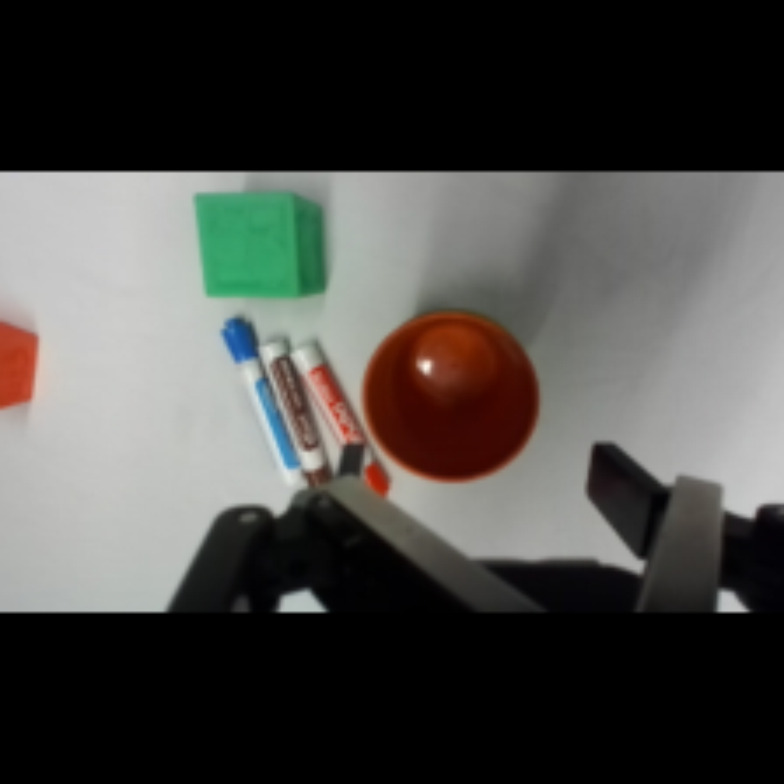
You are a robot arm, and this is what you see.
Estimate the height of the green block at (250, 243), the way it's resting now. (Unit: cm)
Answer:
5.3
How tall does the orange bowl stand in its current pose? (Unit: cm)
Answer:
8.9
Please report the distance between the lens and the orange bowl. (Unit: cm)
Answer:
28.3
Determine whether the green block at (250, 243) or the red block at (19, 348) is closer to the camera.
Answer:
green block
